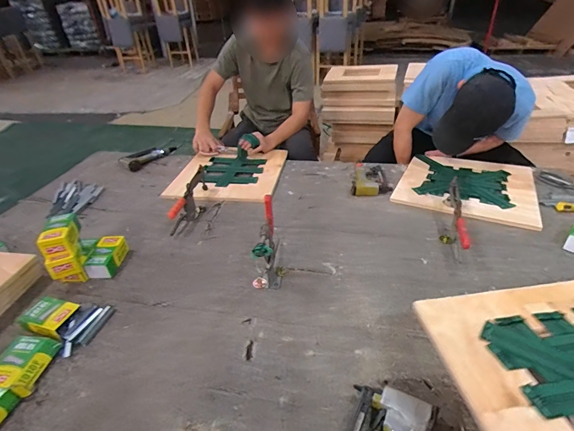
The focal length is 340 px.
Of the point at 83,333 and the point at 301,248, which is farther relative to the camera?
the point at 301,248

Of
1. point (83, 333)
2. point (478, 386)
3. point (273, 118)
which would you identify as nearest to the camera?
point (478, 386)

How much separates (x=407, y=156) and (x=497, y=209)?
18.97 inches

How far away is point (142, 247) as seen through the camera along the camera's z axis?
1.032 m

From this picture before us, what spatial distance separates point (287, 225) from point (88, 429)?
0.687 metres

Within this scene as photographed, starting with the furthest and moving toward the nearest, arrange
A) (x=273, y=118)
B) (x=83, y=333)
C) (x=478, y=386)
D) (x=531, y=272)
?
(x=273, y=118) > (x=531, y=272) > (x=83, y=333) > (x=478, y=386)

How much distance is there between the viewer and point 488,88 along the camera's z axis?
3.453ft

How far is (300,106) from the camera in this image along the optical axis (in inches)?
61.17

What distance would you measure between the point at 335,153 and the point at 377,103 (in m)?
0.481

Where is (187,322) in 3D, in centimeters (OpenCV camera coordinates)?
(-22.8, 24.8, 78.4)

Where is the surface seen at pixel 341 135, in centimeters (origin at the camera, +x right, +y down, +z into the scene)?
(36.0, -53.2, 226.3)

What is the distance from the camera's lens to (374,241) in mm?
1010

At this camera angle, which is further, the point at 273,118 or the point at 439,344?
the point at 273,118

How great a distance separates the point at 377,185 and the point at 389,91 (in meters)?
1.093

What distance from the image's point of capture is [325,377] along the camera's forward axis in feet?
2.184

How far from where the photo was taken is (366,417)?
23.26 inches

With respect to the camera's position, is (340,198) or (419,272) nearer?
(419,272)

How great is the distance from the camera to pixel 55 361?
0.705m

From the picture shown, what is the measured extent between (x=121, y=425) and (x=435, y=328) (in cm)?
57.4

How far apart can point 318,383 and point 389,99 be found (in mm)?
1823

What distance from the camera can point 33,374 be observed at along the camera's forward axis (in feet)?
2.217

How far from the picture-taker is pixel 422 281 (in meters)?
0.868

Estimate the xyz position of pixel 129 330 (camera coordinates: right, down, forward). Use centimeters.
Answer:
(-35.7, 26.2, 77.4)
